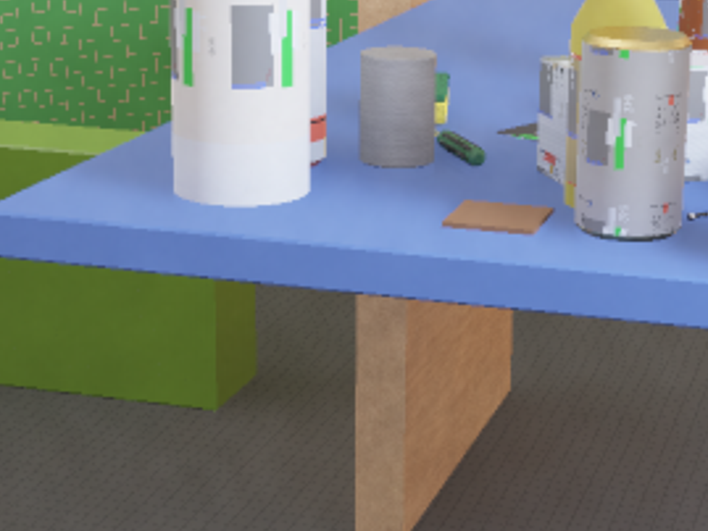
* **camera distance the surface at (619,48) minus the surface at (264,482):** -164.6 cm.
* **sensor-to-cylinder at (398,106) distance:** 123.6 cm.
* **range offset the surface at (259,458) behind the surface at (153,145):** 146.1 cm.
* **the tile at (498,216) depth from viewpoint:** 111.2 cm.
